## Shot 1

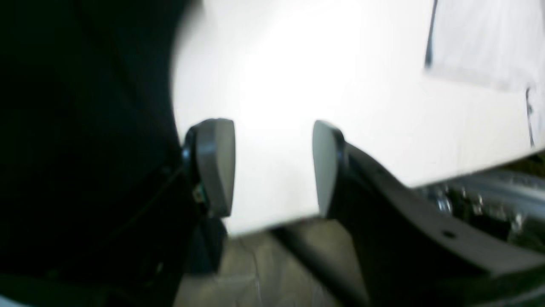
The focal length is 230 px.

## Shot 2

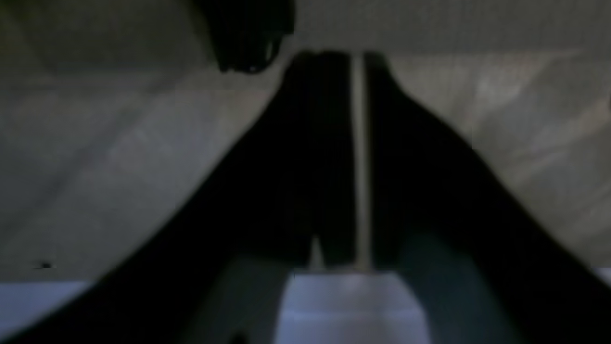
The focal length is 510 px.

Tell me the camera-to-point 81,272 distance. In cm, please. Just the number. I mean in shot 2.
121.6

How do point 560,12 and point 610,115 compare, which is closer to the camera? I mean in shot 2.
point 560,12

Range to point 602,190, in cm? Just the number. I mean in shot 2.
93.9

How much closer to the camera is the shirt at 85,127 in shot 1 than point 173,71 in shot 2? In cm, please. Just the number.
62.2

